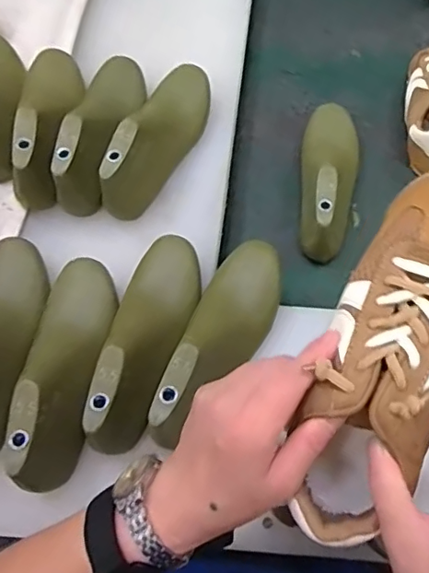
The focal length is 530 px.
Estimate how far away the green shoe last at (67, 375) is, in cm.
50.8
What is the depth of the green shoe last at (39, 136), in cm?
64.8
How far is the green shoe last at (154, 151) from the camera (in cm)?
62.8
